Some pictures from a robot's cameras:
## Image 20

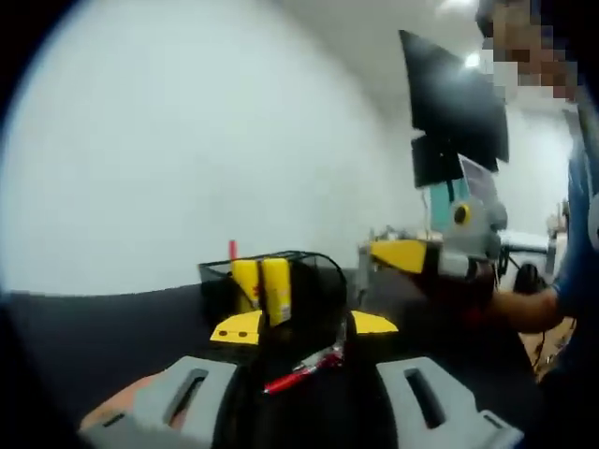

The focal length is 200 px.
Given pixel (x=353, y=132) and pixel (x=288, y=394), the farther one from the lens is pixel (x=353, y=132).
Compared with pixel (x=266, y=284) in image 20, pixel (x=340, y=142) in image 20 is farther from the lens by 893 millimetres.
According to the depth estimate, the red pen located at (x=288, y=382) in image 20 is 140 millimetres from the camera.
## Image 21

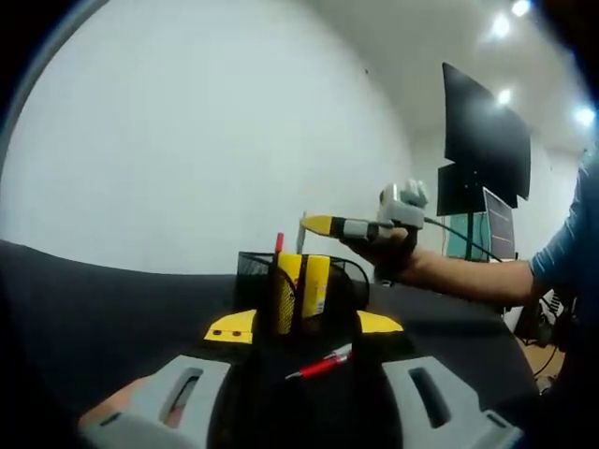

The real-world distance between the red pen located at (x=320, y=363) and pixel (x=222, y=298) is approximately 235 millimetres.
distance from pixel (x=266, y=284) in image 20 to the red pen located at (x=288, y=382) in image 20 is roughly 121 millimetres
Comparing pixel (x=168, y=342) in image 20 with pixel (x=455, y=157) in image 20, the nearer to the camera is pixel (x=168, y=342) in image 20.
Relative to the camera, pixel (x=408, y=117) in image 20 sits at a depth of 1865 millimetres.
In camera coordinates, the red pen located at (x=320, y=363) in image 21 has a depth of 161 millimetres.
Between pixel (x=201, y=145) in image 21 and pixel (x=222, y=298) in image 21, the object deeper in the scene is pixel (x=201, y=145) in image 21.
